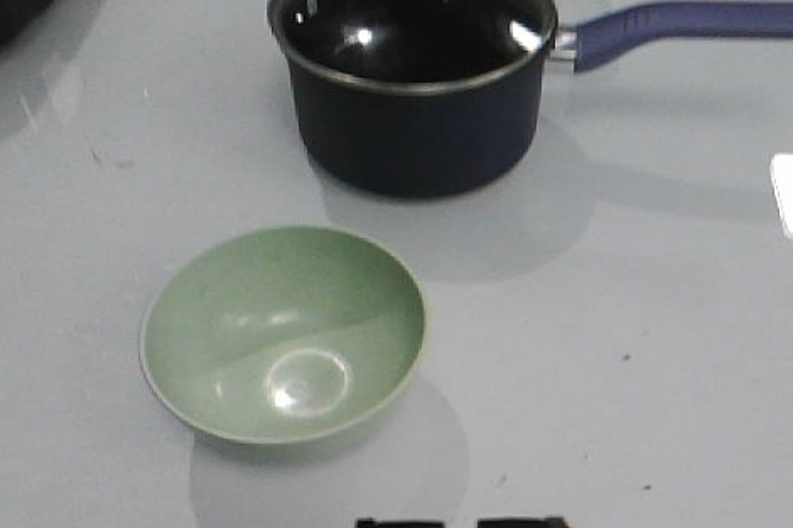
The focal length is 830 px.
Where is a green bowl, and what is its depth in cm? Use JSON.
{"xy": [284, 339], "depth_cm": 46.6}
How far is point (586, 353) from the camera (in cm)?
46.1
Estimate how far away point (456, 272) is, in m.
0.498
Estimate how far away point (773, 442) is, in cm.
42.9
